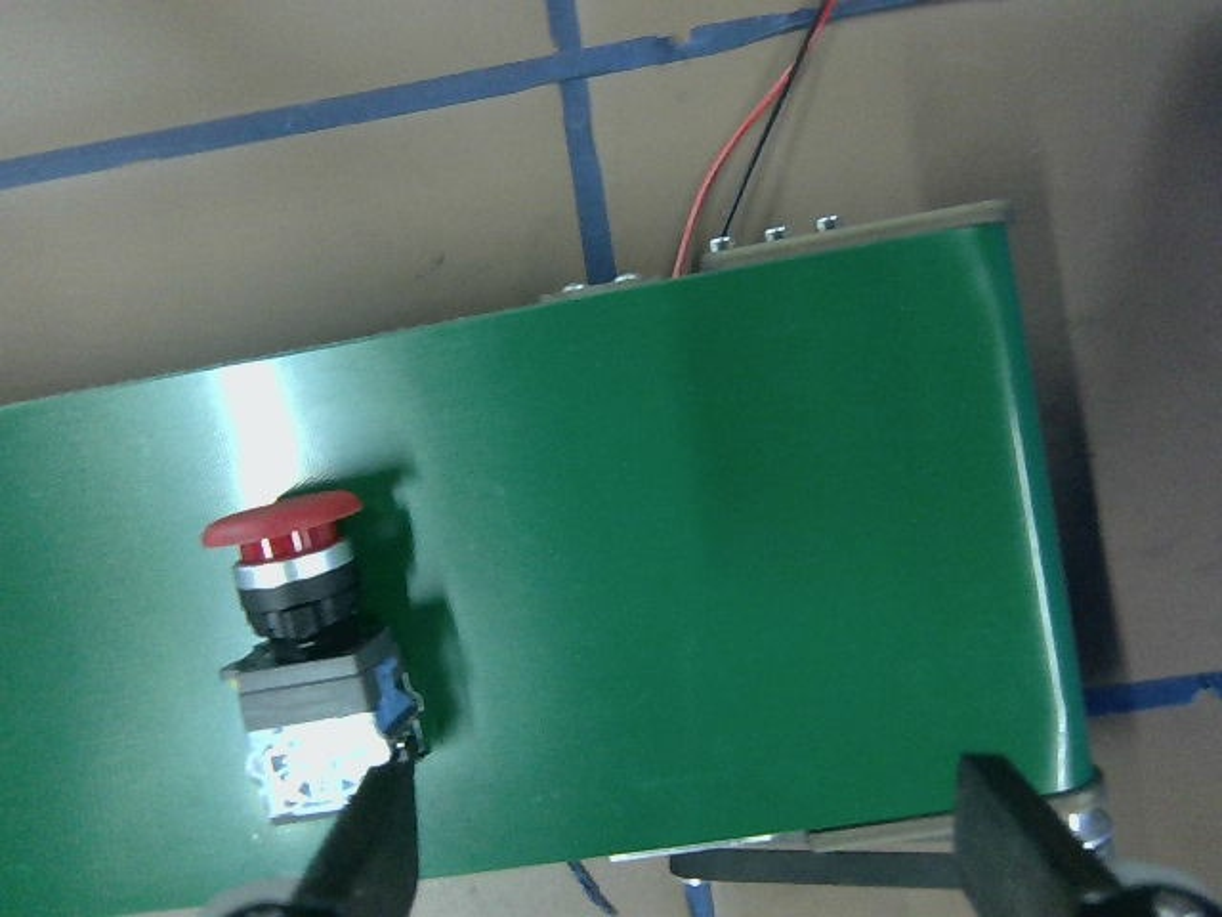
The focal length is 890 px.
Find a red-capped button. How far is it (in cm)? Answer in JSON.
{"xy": [294, 526], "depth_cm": 22.6}
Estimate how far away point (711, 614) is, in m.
0.239
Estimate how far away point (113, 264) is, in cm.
31.8
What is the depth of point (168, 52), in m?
0.312
